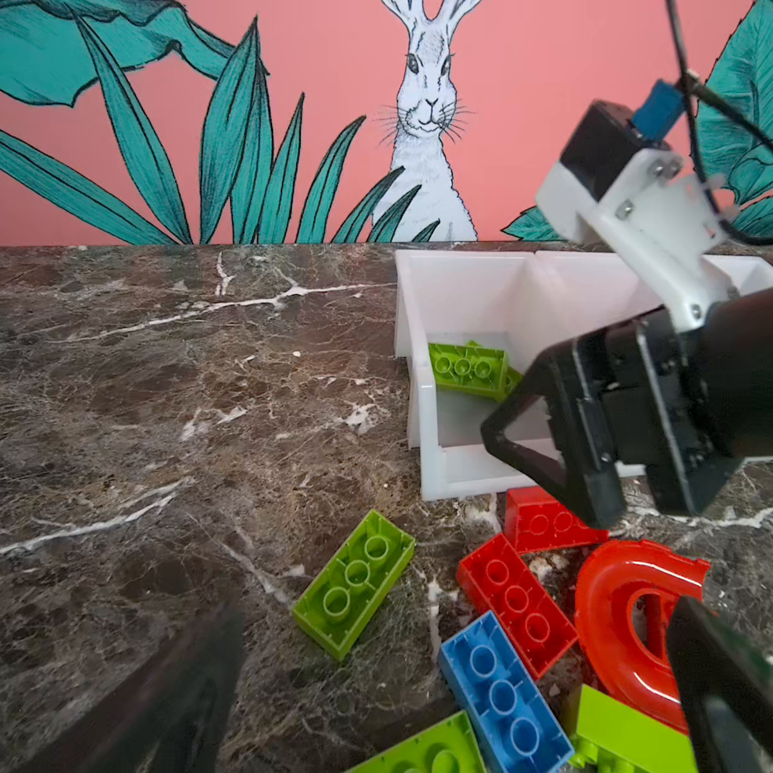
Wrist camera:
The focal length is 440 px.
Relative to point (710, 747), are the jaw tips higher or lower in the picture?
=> The jaw tips are higher in the picture.
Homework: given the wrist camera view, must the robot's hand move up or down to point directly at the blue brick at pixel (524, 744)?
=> That's a move down.
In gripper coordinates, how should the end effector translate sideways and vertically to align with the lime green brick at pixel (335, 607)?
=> The gripper should go 57 mm left and 114 mm down.
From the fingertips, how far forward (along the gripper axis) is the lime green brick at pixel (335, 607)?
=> Roughly 89 mm.
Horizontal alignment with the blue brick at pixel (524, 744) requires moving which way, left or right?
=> That's right.
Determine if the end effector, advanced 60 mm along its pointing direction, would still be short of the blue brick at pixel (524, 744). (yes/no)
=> No
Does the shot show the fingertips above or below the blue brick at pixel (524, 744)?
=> In the shot, the fingertips are above the blue brick at pixel (524, 744).
